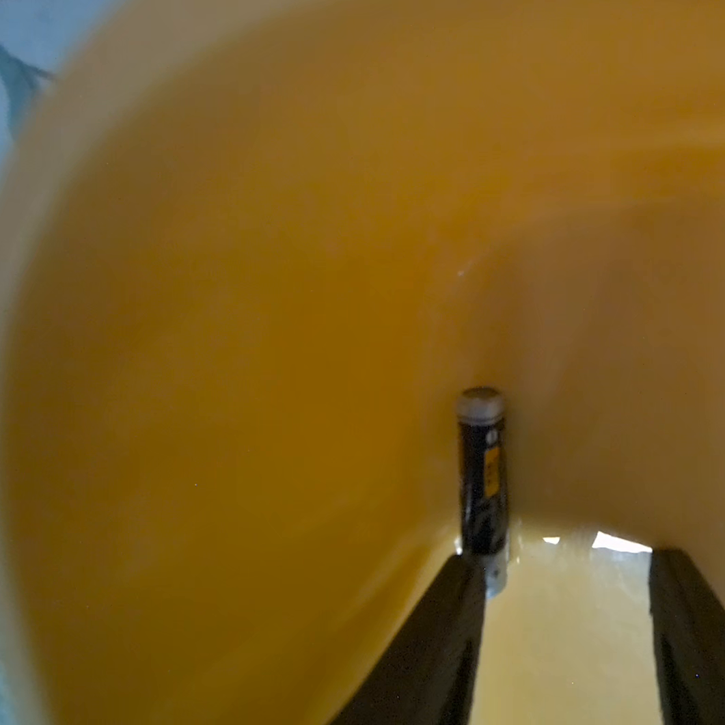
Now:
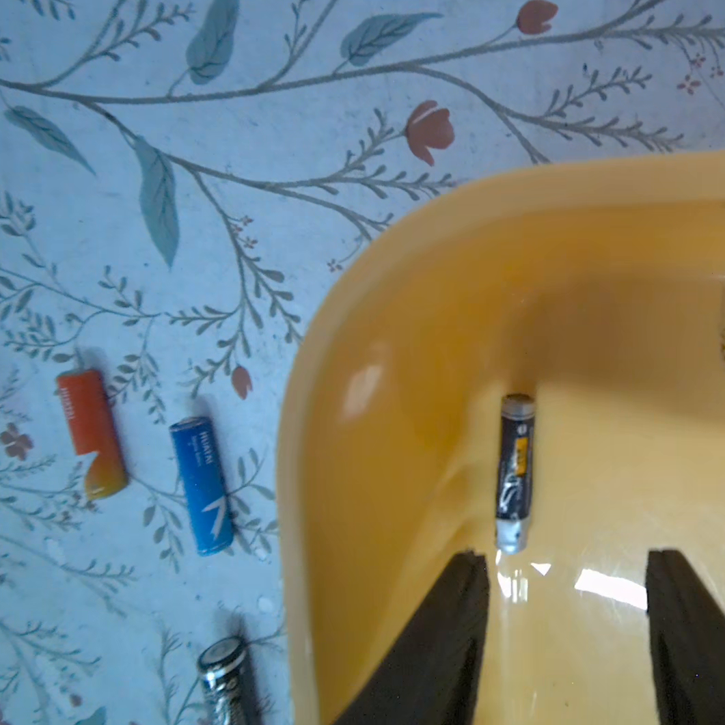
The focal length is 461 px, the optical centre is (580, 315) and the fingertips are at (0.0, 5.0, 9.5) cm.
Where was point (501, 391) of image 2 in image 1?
[455, 386]
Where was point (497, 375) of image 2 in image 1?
[448, 365]
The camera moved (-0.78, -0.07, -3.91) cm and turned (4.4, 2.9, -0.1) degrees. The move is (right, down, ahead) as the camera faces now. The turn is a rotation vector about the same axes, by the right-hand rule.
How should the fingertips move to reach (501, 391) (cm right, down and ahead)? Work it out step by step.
Same point in image 1: (455, 386)
Lens distortion: small
With the camera's turn undone = (455, 386) rotated by (-4.4, -2.9, 0.1) degrees = (427, 424)
Disparity in x = 427 - 501 = -74 px
Pixels from centre = 427 - 580 = -153 px
Depth = (focal length * move right - pixels from centre * move ahead) / disparity = (461 * (-0.78) - (-153) * (-3.91)) / (-74) = (-359.58 - 598.23) / (-74) = -957.81 / (-74) = 12.9 cm
Right of the camera = (x - centre x) * depth / focal length = (501 - 580) * 12.9 / 461 = -2.2 cm
Down from the camera = (y - centre y) * depth / focal length = (391 - 315) * 12.9 / 461 = 2.1 cm
Offset = (right, down, depth) - fingertips = (-2.2, 2.1, 12.9) - (0.0, 5.0, 9.5) = (-2.2, -2.9, 3.4) cm
Is that point where the fingertips would close? no
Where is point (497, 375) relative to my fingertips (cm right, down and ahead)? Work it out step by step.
Same point in image 1: (448, 365)
Lens distortion: small
With the camera's turn undone = (448, 365) rotated by (-4.4, -2.9, 0.1) degrees = (421, 402)
Disparity in x = 421 - 497 = -76 px
Pixels from centre = 421 - 580 = -159 px
Depth = (focal length * move right - pixels from centre * move ahead) / disparity = (461 * (-0.78) - (-159) * (-3.91)) / (-76) = (-359.58 - 621.69) / (-76) = -981.27 / (-76) = 12.9 cm
Right of the camera = (x - centre x) * depth / focal length = (497 - 580) * 12.9 / 461 = -2.3 cm
Down from the camera = (y - centre y) * depth / focal length = (375 - 315) * 12.9 / 461 = 1.7 cm
Offset = (right, down, depth) - fingertips = (-2.3, 1.7, 12.9) - (0.0, 5.0, 9.5) = (-2.3, -3.3, 3.4) cm
Is that point where the fingertips would close? no
